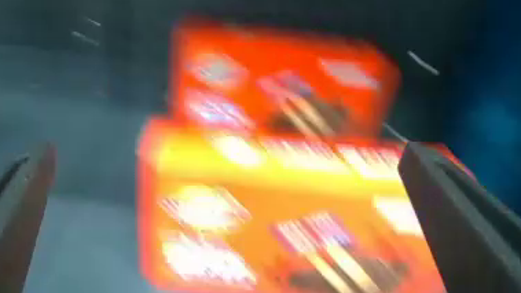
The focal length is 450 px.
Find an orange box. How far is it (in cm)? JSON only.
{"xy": [263, 80], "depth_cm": 42.8}
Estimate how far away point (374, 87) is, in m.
0.423
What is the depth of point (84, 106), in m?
0.488
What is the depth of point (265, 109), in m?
0.446
